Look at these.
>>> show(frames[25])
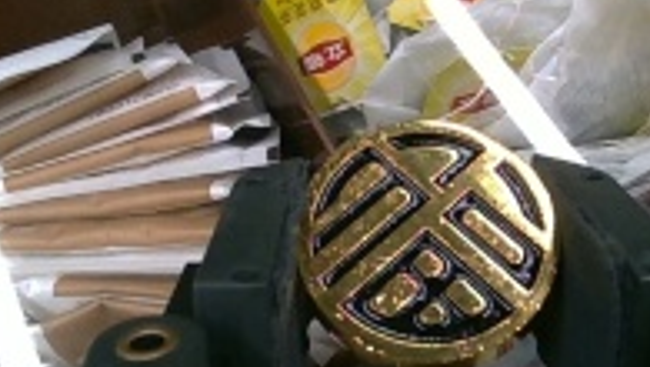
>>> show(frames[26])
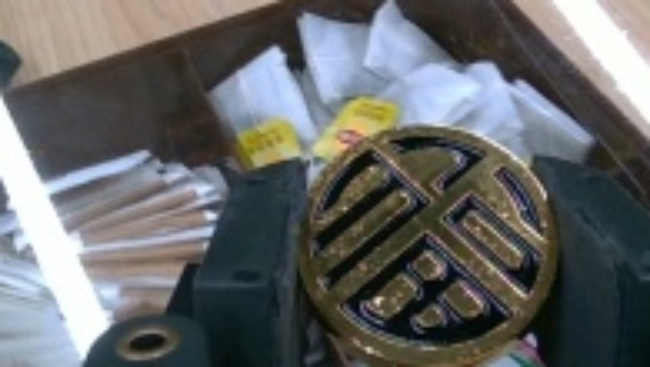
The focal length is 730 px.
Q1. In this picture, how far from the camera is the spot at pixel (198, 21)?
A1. 15.1 inches

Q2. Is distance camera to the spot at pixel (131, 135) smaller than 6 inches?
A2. no

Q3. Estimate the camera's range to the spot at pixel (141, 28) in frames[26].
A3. 15.1 inches

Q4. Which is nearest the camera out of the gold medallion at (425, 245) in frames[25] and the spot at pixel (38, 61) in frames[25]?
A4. the gold medallion at (425, 245) in frames[25]

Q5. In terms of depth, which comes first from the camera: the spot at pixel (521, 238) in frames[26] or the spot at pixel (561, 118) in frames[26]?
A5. the spot at pixel (521, 238) in frames[26]

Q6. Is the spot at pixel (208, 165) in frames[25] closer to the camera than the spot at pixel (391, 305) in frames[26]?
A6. no

